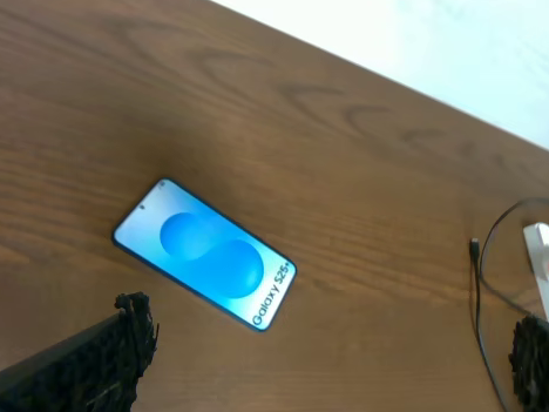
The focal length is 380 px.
the phone breadth:
7.4 cm
approx. length of the phone:
15.5 cm
distance camera to the phone:
33.5 cm
